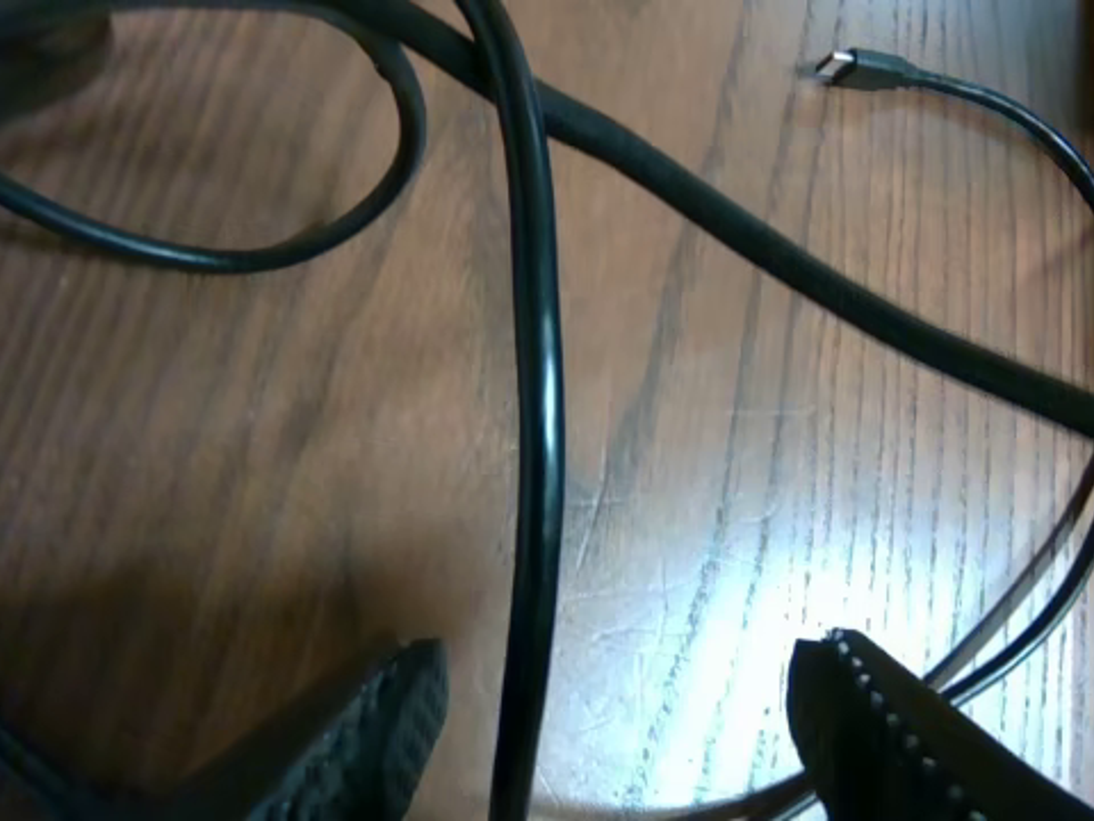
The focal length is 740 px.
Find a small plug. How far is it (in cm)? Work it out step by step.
Pixel: (860, 69)
Endpoints: (819, 63), (912, 77)
Span in pixels = √((912 − 819)² + (77 − 63)²) = 94 px
Real span ≈ 2.8 cm
Depth = focal length × real span / span in pixels = 740 × 2.8 / 94 = 22.0 cm
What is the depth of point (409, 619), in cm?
14.5
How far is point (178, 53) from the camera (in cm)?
15.4
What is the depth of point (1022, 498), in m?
0.197
